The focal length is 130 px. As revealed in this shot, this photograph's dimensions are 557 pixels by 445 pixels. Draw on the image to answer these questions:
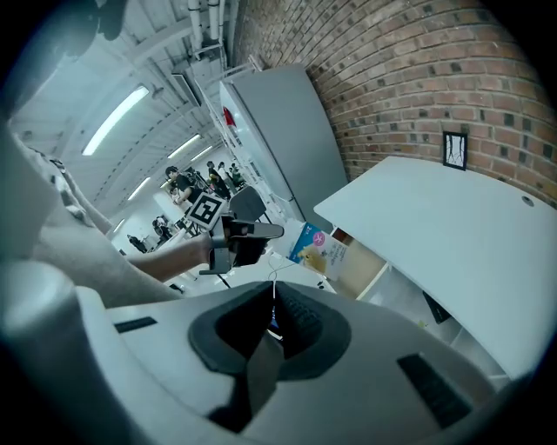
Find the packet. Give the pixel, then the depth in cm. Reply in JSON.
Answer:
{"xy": [318, 248], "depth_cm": 27.2}

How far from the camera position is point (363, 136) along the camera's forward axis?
67.7 centimetres

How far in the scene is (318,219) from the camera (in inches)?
41.96

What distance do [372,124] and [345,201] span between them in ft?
1.841

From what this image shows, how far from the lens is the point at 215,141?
3809 millimetres

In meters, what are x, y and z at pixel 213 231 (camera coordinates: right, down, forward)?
(-0.115, 0.022, 0.232)

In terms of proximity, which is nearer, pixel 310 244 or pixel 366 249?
pixel 310 244

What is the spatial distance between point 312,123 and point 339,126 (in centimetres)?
23.7

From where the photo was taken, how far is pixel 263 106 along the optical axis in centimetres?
63.3

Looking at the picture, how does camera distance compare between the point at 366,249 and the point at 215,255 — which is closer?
the point at 215,255

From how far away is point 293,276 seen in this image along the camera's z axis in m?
1.276

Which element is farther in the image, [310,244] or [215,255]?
[310,244]

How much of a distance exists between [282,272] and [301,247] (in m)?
1.226

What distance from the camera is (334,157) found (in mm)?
898

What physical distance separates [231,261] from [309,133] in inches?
35.73

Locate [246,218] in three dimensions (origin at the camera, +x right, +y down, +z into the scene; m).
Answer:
(-0.320, -0.018, 1.452)

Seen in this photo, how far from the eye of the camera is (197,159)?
3797 millimetres

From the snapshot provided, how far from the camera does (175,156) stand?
356.0 centimetres
